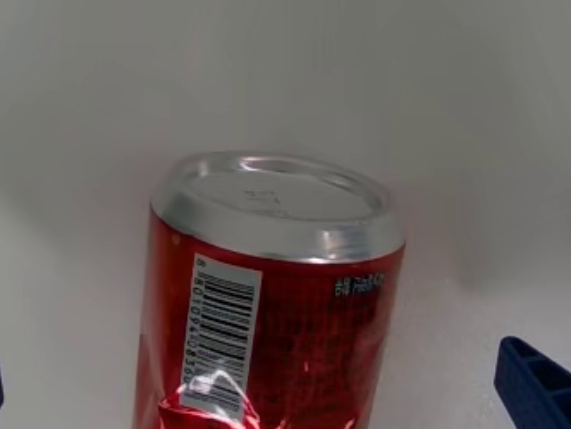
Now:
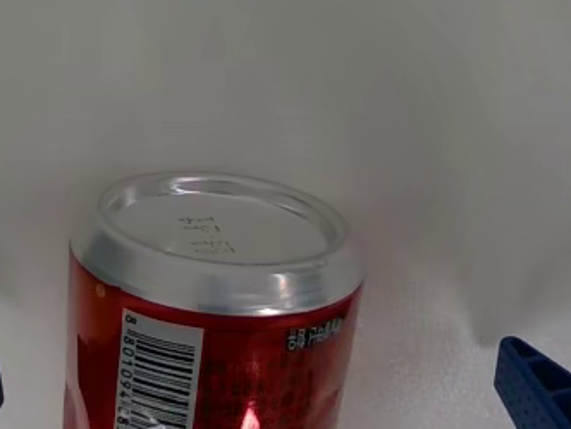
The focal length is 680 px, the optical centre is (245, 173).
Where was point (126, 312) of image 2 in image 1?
[197, 256]
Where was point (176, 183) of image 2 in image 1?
[242, 161]
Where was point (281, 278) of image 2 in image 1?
[330, 233]
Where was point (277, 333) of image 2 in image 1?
[326, 279]
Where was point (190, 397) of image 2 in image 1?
[248, 332]
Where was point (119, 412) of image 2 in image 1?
[188, 345]
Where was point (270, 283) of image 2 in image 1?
[321, 236]
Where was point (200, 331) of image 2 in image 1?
[259, 274]
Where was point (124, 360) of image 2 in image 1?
[194, 299]
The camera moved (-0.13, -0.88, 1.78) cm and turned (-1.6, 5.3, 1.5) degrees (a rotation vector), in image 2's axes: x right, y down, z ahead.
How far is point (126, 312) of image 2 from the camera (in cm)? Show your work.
Same point in image 1: (197, 256)
Lens distortion: small
With the camera's turn undone = (197, 256) rotated by (1.6, -5.3, -1.5) degrees = (135, 240)
Disparity in y = 240 - 312 = -72 px
Pixels from centre = 240 - 173 = 67 px
Depth = (focal length × move down - pixels from centre × move ahead) / disparity = (680 × (-0.88) - 67 × 1.78) / (-72) = (-598.4 - 119.26) / (-72) = -717.66 / (-72) = 10.0 cm
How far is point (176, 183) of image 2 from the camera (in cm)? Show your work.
Same point in image 1: (242, 161)
Lens distortion: small
With the camera's turn undone = (242, 161) rotated by (1.6, -5.3, -1.5) degrees = (178, 143)
Disparity in y = 143 - 183 = -40 px
Pixels from centre = 143 - 173 = -30 px
Depth = (focal length × move down - pixels from centre × move ahead) / disparity = (680 × (-0.88) - (-30) × 1.78) / (-40) = (-598.4 - (-53.4)) / (-40) = -545 / (-40) = 13.6 cm
